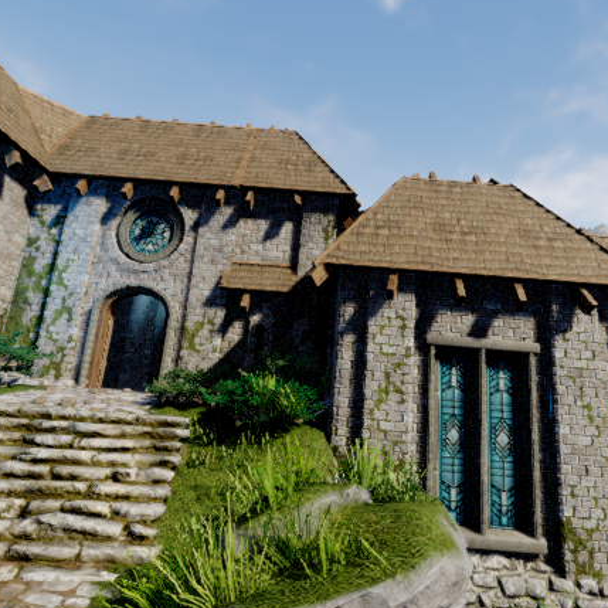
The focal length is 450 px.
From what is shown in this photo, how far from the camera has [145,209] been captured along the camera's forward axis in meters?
13.5

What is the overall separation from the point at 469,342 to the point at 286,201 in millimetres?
6867

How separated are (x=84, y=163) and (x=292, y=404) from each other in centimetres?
997

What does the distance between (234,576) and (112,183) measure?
12.2m

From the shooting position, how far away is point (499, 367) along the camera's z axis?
940cm

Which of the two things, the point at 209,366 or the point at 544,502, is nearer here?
the point at 544,502

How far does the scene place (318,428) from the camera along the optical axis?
9.41 meters

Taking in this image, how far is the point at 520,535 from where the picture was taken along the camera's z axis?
8.62 meters

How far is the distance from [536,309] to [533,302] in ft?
0.53

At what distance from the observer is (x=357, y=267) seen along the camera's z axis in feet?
30.5

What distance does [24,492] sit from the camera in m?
7.03

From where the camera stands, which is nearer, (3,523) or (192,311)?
(3,523)

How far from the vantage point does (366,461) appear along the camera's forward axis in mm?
6233

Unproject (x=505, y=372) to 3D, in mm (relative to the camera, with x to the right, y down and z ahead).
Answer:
(4247, 1408, 9386)

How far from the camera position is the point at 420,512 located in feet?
16.8

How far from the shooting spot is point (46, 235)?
13.4m

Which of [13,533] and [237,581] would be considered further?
[13,533]

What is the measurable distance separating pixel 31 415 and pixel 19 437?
0.66 m

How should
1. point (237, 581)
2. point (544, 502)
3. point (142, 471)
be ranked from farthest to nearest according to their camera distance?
point (544, 502)
point (142, 471)
point (237, 581)

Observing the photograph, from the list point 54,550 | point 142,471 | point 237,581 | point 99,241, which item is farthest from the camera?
point 99,241

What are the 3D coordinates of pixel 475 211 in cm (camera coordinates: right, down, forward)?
(423, -228, 1085)

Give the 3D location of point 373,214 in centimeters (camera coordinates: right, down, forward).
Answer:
(167, -215, 1063)

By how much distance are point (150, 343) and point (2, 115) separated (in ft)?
29.5
